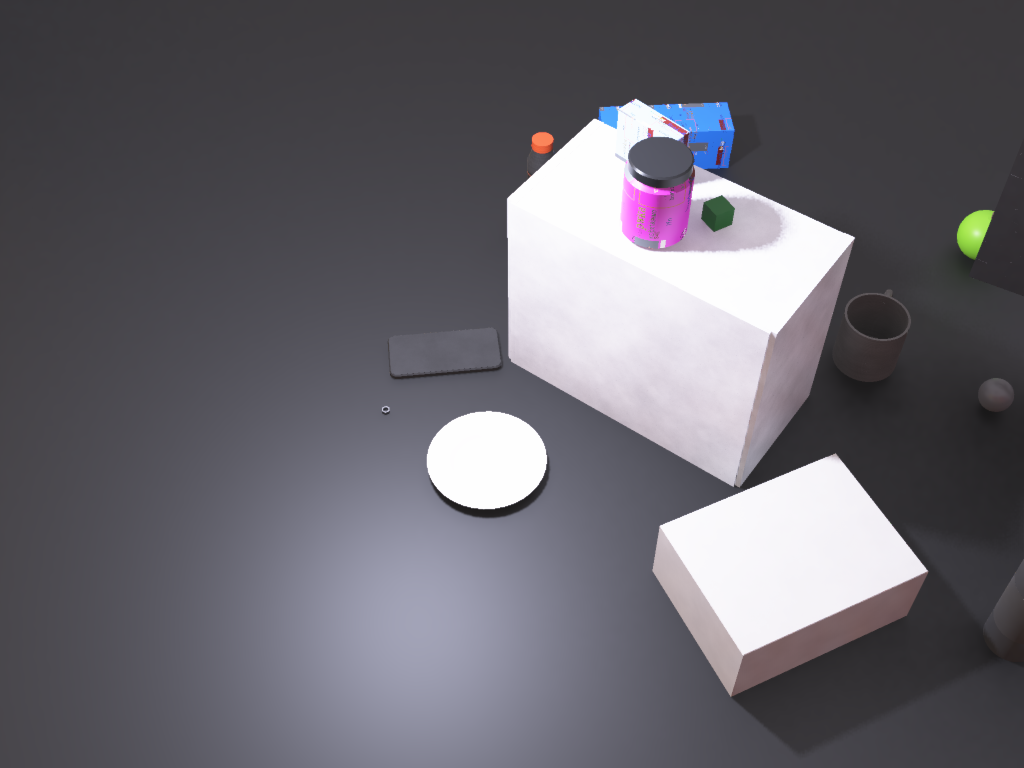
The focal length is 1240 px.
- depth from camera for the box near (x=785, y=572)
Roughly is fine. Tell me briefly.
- About 1.3 metres from the camera.
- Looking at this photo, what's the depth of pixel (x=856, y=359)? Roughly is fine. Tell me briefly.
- Maybe 1.6 metres.
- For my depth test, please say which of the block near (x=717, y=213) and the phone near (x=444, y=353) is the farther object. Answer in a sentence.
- The phone lies farther out.
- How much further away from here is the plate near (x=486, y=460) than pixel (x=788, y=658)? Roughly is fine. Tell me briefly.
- Around 0.2 metres, I think.
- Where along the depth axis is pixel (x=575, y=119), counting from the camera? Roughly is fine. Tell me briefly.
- Approximately 2.0 metres.
